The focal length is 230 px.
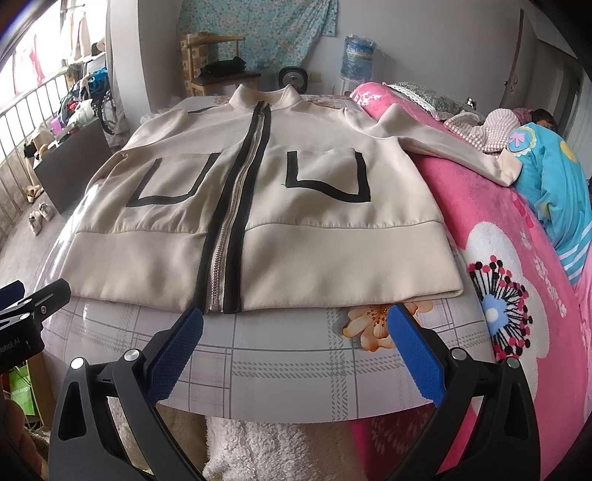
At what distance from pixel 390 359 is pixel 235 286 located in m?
0.154

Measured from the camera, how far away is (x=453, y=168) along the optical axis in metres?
0.322

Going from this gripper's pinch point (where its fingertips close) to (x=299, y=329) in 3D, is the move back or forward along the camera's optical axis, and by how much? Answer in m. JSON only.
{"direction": "forward", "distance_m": 0.058}

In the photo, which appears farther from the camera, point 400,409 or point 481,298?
point 481,298

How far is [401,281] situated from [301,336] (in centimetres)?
11.1

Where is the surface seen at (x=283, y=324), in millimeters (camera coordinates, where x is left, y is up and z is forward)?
(8, -69, 190)

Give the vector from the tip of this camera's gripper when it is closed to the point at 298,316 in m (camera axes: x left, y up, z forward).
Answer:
(-0.003, -0.027, 0.066)

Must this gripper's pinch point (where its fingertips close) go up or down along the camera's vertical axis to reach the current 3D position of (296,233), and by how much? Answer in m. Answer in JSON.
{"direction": "up", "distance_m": 0.048}

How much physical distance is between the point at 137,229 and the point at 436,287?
34.1 cm

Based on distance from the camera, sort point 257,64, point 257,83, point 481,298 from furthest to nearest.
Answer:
point 257,64
point 257,83
point 481,298

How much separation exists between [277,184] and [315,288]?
142 mm

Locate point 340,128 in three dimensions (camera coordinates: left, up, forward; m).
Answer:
(-0.094, 0.235, 0.410)

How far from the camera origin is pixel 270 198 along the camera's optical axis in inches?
10.25

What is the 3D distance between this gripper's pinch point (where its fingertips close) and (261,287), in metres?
0.080

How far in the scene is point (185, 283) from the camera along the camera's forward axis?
0.657 ft

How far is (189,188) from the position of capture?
0.913 ft

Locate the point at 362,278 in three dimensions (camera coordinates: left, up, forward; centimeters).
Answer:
(-6.6, -3.2, 21.1)

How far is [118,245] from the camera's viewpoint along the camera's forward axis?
0.219 meters

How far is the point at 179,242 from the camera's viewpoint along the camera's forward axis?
0.740ft

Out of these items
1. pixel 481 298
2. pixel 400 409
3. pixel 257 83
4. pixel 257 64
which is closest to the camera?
pixel 400 409

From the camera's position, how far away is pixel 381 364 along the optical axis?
0.166m

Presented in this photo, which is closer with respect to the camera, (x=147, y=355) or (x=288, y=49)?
(x=147, y=355)

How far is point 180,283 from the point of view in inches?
7.88

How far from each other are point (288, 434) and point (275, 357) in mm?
71

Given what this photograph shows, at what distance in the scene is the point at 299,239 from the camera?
23.7 centimetres

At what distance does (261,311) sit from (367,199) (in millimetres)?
181

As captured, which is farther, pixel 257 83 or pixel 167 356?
pixel 257 83
